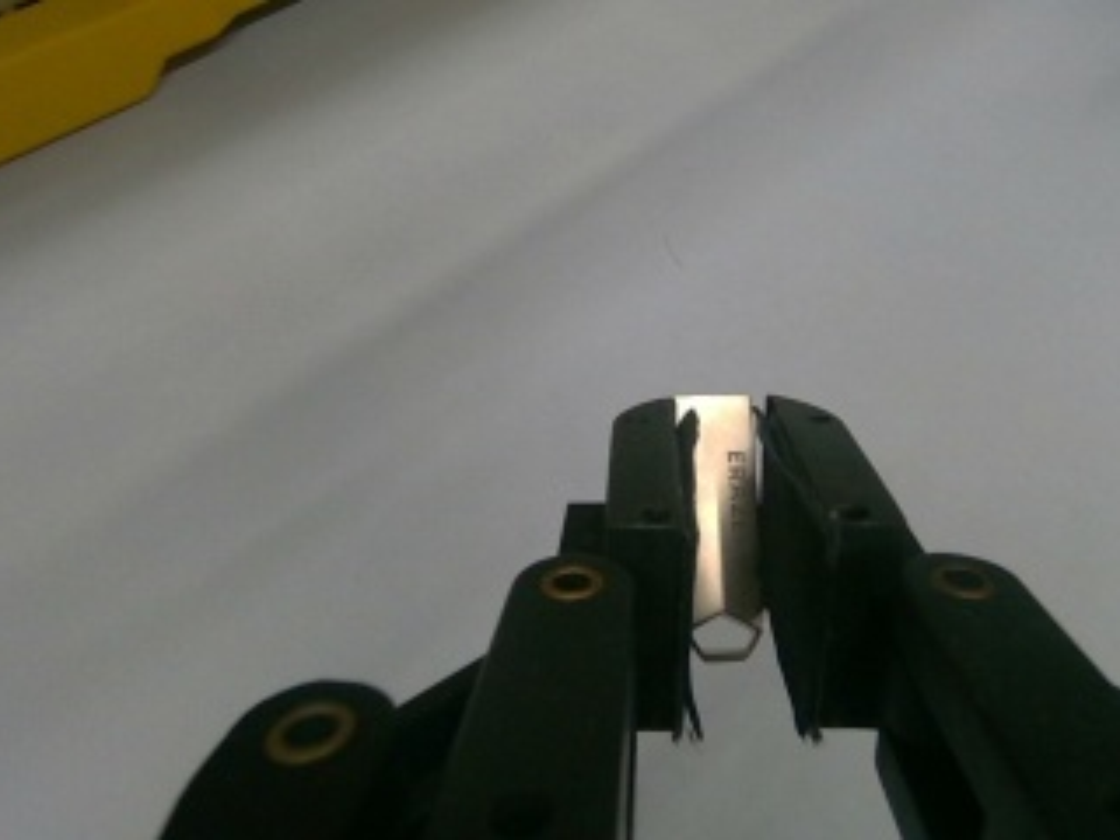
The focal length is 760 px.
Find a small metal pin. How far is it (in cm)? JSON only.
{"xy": [726, 596], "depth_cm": 8.7}
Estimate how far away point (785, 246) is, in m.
0.21
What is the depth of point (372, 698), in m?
0.06
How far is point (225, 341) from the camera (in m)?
0.18
